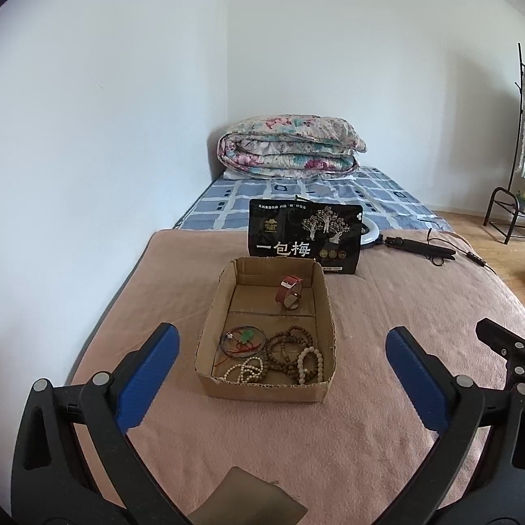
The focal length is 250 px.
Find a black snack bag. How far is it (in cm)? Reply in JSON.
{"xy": [306, 241], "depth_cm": 51.4}
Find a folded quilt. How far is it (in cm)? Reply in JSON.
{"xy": [292, 148], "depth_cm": 114.1}
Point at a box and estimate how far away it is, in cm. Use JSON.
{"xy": [266, 387], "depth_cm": 24.9}
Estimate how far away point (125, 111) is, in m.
0.420
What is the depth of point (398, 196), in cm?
108.2
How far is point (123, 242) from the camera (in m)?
0.492
